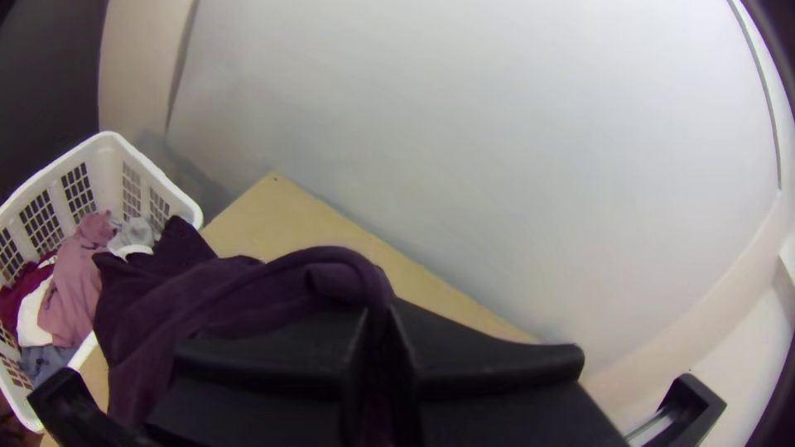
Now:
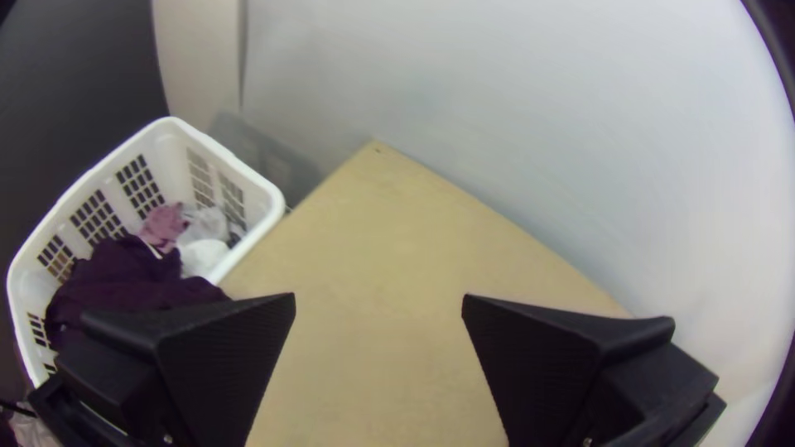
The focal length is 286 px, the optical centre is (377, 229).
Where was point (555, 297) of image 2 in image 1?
[416, 297]
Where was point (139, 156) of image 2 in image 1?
[82, 164]
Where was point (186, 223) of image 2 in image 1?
[115, 230]
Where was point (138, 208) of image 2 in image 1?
[74, 212]
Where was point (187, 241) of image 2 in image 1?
[117, 245]
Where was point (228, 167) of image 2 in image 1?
[158, 183]
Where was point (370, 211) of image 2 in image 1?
[266, 226]
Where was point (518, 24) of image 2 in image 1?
[392, 88]
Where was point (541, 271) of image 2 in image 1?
[403, 277]
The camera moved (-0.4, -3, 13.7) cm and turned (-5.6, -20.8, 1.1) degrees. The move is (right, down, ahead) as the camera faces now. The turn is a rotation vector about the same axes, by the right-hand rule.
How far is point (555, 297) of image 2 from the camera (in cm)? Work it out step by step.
Same point in image 1: (416, 297)
Lens distortion: too large to triangulate
Depth ≈ 41.0 cm
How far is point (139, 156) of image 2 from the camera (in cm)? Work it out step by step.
Same point in image 1: (82, 164)
Lens distortion: too large to triangulate
Depth ≈ 43.7 cm
